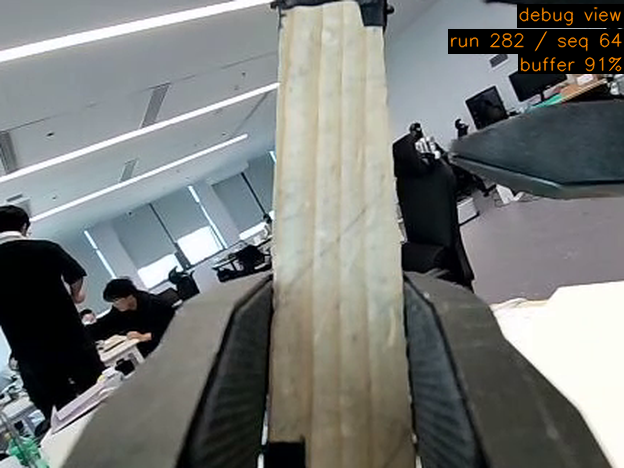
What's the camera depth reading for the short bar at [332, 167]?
10.0 centimeters
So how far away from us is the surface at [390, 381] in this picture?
8.2 centimeters
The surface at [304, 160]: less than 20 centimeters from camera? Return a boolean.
true
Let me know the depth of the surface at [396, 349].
8.4 centimeters
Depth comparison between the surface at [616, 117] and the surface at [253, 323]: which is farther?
the surface at [616, 117]
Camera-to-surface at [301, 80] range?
11.0 centimeters
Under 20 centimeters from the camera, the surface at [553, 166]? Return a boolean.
true
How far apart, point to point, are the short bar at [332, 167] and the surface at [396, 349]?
4.2 centimeters
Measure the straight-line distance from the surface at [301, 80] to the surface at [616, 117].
9.2 centimeters
